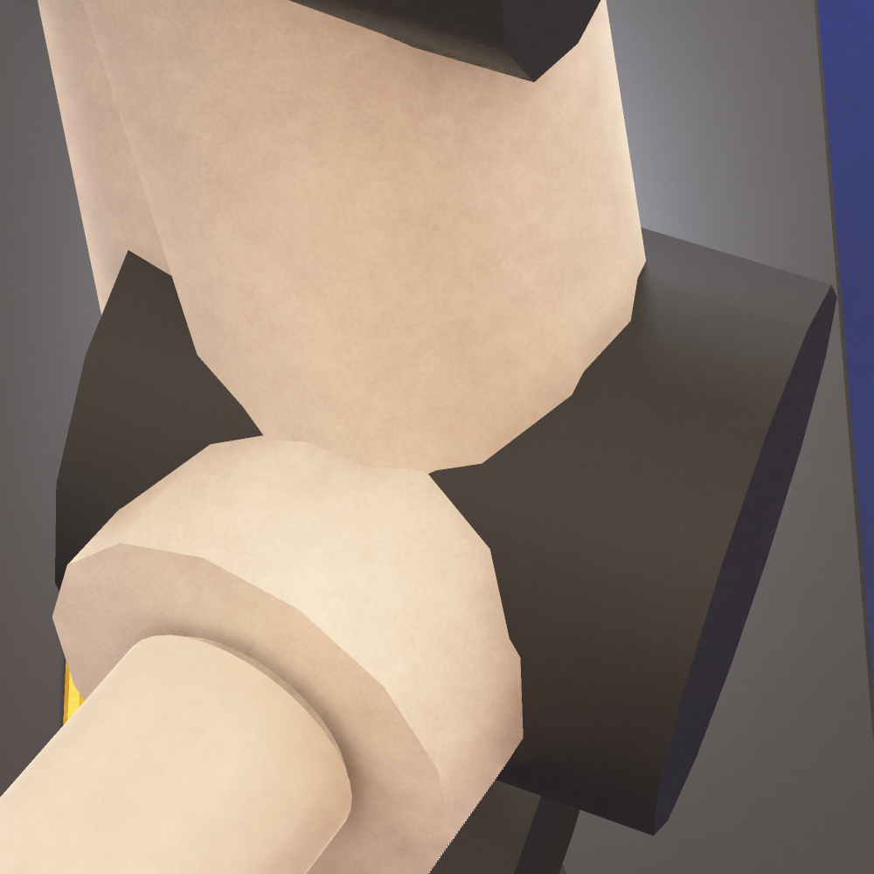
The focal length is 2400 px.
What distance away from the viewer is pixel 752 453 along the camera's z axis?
0.386m

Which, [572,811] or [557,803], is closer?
[557,803]

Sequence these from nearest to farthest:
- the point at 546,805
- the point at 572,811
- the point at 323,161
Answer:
the point at 323,161, the point at 546,805, the point at 572,811

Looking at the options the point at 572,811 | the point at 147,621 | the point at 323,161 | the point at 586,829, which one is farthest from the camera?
the point at 586,829

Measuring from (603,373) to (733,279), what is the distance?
36mm

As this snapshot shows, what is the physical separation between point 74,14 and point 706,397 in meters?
0.118

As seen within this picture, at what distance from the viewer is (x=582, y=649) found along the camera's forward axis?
15.39 inches

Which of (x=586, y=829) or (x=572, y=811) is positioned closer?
(x=572, y=811)

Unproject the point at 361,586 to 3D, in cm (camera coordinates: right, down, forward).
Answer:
(-1.2, 2.4, 37.8)

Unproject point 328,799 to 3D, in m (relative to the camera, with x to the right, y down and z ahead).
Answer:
(-0.018, 0.058, 0.386)

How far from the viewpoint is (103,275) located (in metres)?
0.434

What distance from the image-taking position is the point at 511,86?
35.2 centimetres

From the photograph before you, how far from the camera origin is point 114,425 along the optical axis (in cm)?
40.6

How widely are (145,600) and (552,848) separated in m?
0.286

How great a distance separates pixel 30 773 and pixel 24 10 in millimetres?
684

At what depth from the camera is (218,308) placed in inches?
15.07

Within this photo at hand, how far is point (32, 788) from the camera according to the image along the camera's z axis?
37.1 centimetres

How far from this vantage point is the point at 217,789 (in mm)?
371

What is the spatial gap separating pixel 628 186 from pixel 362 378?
58 millimetres

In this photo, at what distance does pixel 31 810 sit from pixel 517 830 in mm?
245

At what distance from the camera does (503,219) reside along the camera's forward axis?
36.5 cm

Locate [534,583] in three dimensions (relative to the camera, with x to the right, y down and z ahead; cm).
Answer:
(1.6, 2.4, 39.1)

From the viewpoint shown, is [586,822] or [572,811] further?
[586,822]
